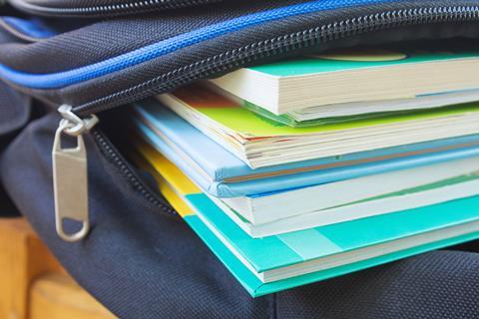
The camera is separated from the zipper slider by 297 mm.
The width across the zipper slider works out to 12 mm.
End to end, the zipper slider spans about 48 mm.
